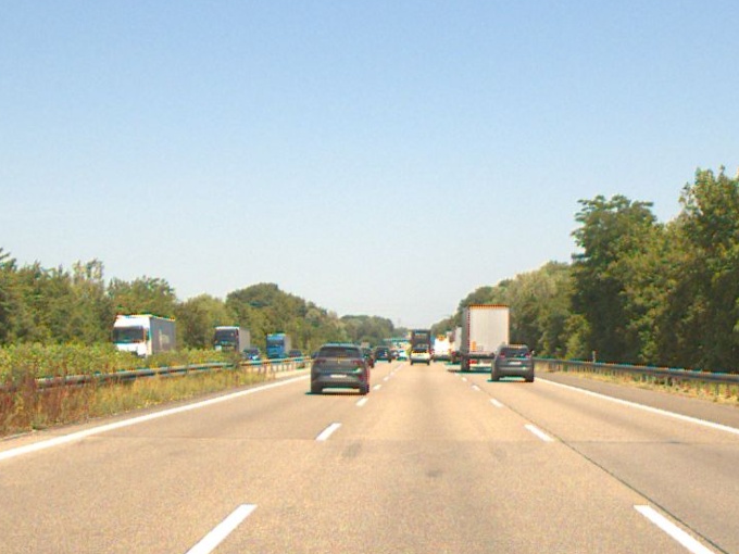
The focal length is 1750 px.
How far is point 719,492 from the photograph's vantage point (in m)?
17.6

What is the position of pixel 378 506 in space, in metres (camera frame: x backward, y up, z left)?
(-15.93, -2.00, -0.09)

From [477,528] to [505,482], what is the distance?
4607 mm

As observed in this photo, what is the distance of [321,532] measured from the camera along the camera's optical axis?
1379 centimetres

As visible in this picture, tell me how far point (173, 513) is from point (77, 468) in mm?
5358

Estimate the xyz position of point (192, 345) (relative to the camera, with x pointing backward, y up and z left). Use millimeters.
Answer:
(-62851, -2358, 6278)

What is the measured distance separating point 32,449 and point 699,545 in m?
13.6

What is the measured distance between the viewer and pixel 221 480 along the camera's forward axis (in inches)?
750

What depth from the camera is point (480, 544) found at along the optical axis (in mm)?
12985

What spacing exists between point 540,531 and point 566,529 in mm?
404

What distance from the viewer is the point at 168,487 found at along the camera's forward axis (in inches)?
718

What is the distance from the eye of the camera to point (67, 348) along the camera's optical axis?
39962 millimetres

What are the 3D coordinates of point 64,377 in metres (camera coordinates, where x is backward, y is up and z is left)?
(-33.82, -1.83, 5.81)

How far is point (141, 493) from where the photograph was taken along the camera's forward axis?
57.2 ft

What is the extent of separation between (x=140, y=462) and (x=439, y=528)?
8.33m

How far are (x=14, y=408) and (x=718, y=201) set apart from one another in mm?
50212

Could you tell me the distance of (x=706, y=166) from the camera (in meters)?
77.2

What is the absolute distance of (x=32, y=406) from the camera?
102ft
